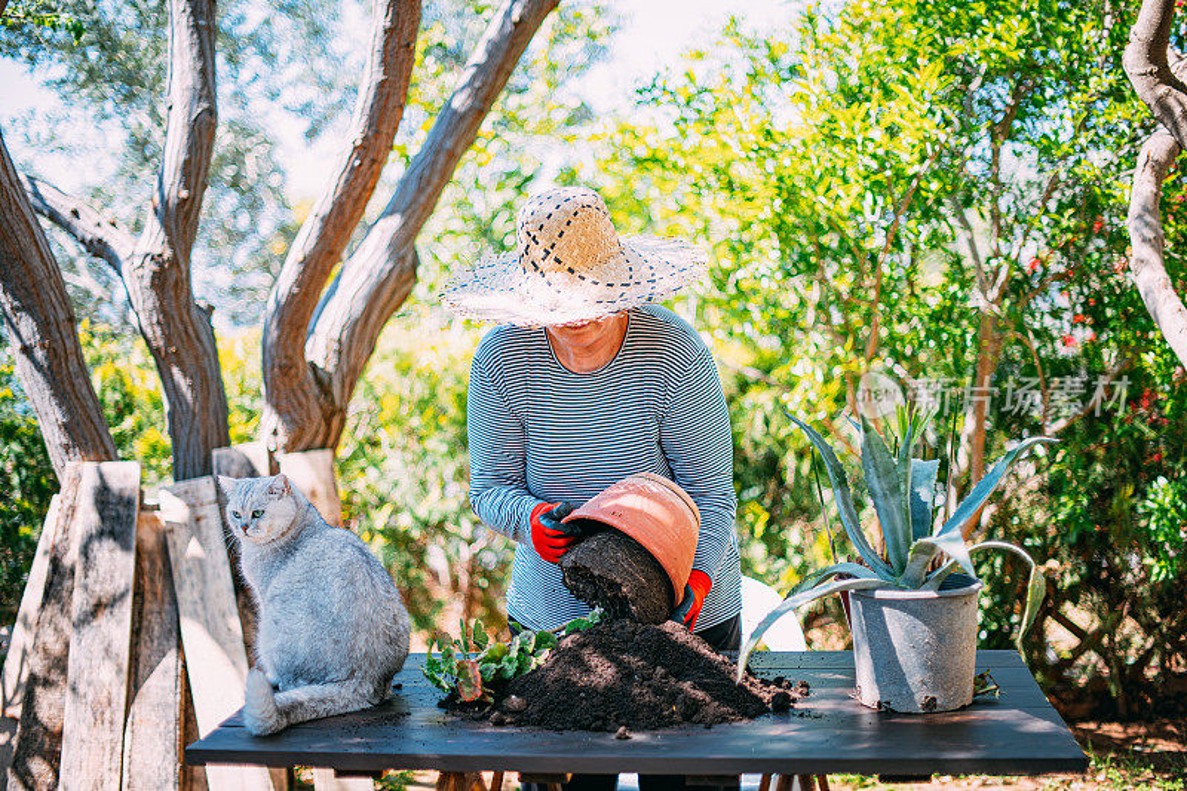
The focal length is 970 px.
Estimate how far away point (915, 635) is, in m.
1.823
